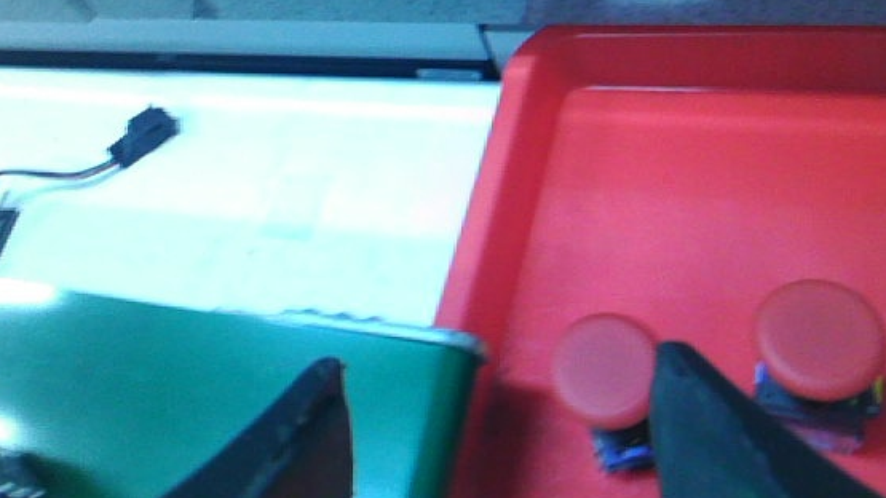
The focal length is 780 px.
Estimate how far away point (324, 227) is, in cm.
41.0
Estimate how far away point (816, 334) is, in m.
0.240
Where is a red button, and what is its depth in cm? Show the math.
Location: (821, 337)
Edges: (761, 353), (882, 326)
Size in the image = sqrt((882 - 761)^2 + (353 - 326)^2) = 124 px
True size ≈ 3.6 cm
Distance from the camera = focal length * true size / size in the image = 780 * 3.6 / 124 = 22.6 cm
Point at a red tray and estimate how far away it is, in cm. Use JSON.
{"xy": [676, 173], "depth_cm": 36.9}
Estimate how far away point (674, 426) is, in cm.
10.1
